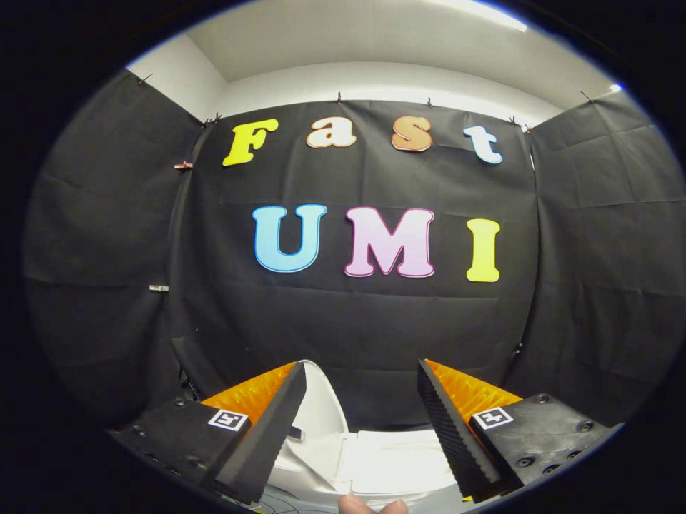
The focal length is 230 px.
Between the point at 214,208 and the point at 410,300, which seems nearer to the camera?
the point at 410,300

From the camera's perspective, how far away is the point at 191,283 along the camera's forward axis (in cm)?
104.6

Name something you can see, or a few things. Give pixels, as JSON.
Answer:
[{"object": "lid", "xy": [319, 407]}, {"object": "white toilet", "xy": [394, 460]}]

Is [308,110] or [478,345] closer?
[478,345]

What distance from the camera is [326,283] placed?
966 millimetres

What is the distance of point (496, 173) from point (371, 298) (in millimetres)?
930

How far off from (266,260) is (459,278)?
33.83 inches

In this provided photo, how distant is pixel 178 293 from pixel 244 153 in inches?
37.53

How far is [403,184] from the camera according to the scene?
943 mm

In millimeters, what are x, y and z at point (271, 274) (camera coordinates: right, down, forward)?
(-322, 88, 993)

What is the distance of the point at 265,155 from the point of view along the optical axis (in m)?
1.027

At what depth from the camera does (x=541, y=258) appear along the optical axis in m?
0.816

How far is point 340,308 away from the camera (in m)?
0.957

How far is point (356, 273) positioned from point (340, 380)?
60.2cm

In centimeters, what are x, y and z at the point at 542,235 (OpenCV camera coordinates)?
(97.5, -12.8, 81.2)

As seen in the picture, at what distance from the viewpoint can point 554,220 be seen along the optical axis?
2.404 feet

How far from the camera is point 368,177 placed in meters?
0.963
